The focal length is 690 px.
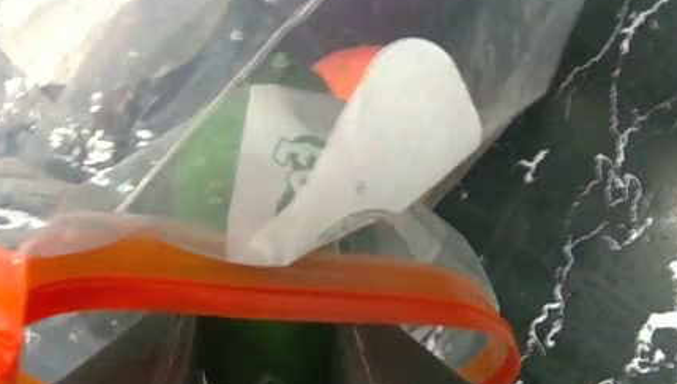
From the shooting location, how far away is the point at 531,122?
30.0cm

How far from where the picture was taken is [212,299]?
9.2 cm

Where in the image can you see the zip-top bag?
(84,68)

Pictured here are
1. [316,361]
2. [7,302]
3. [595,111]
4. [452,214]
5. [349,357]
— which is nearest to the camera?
[7,302]

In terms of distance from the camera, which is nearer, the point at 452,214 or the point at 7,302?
the point at 7,302

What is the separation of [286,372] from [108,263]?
0.042m

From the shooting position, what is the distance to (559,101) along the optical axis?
291 mm

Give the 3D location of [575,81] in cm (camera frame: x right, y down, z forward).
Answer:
(9.6, -4.5, 28.6)

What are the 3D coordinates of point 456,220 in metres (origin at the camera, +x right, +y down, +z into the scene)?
(0.055, 0.013, 0.329)

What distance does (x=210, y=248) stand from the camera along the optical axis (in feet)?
0.312

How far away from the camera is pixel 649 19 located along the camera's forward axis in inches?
10.47

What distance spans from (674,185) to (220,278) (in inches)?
9.07

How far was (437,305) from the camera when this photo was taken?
0.363 ft

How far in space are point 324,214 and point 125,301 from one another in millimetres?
34

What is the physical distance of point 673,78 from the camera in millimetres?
266

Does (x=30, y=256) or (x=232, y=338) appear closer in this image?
(x=30, y=256)

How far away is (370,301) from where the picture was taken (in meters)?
0.105

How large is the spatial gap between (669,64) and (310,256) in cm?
21.0
